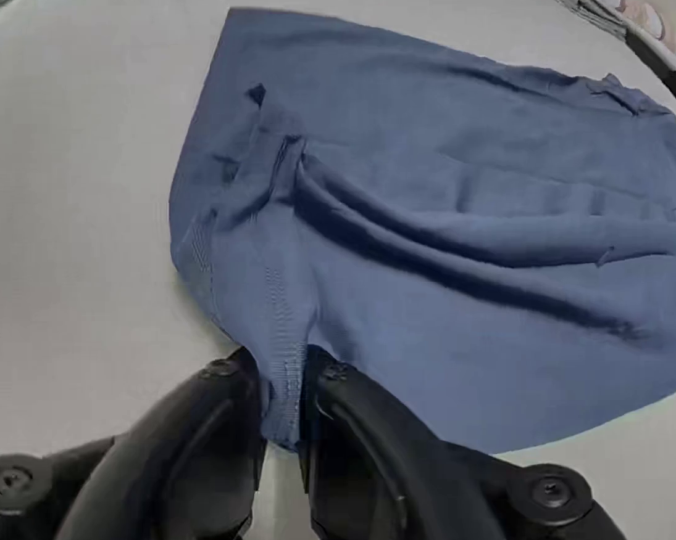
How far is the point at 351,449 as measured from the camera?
75 mm

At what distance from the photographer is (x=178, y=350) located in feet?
0.439

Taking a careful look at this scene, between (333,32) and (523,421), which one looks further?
(333,32)

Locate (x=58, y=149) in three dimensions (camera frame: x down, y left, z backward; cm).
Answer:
(-6.6, 16.8, -15.7)

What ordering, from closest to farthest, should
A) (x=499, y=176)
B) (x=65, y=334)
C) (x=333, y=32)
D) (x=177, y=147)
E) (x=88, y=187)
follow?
1. (x=65, y=334)
2. (x=88, y=187)
3. (x=177, y=147)
4. (x=499, y=176)
5. (x=333, y=32)

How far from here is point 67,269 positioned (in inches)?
5.27

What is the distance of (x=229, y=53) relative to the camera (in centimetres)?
22.0

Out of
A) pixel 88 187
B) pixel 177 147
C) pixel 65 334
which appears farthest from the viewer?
pixel 177 147

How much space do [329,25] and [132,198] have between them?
22.9 cm

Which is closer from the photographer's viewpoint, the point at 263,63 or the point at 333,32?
the point at 263,63

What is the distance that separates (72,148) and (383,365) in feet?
0.685

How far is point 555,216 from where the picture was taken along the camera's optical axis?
197 millimetres

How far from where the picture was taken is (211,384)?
8.4cm

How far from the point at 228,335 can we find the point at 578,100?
1.353 feet

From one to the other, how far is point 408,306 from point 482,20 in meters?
0.434

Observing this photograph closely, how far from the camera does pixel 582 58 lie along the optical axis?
0.419 m

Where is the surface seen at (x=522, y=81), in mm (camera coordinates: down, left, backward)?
(-176, -192, -287)

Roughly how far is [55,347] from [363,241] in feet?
0.498

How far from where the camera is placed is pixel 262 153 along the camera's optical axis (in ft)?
0.581

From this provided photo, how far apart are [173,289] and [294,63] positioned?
188 millimetres

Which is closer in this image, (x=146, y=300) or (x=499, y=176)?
(x=146, y=300)

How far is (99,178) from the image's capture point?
15.6cm

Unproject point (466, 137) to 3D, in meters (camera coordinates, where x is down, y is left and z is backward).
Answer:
(-0.088, -0.092, -0.224)
